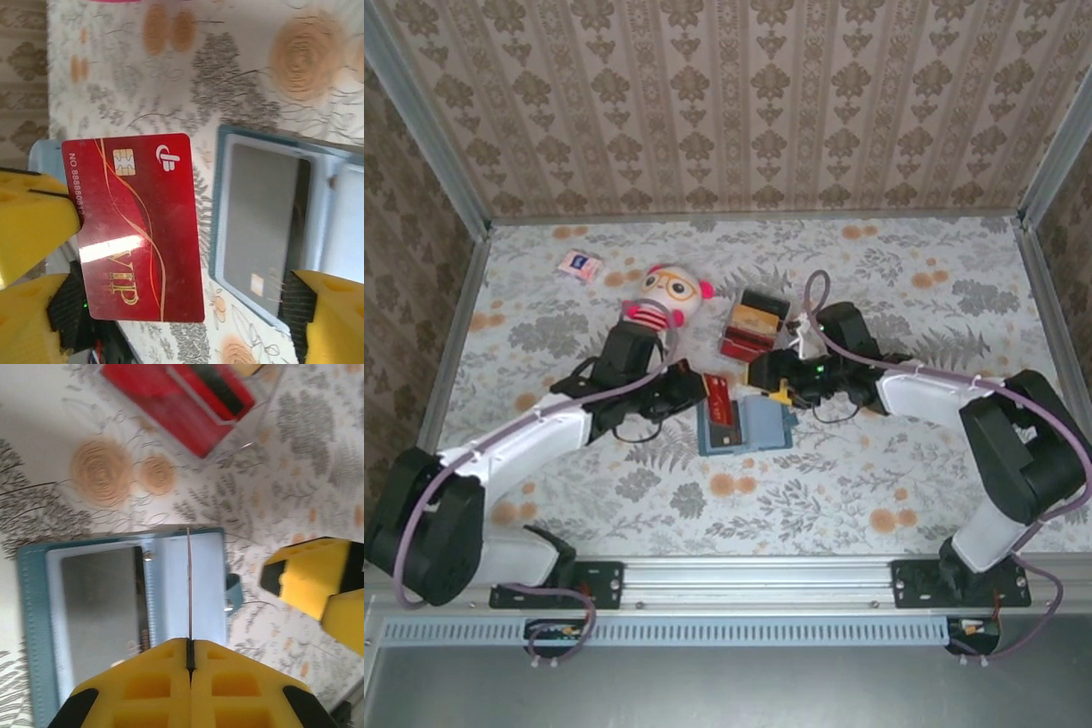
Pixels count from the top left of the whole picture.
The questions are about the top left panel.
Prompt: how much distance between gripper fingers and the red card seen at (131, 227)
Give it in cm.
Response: The gap is 5.5cm.

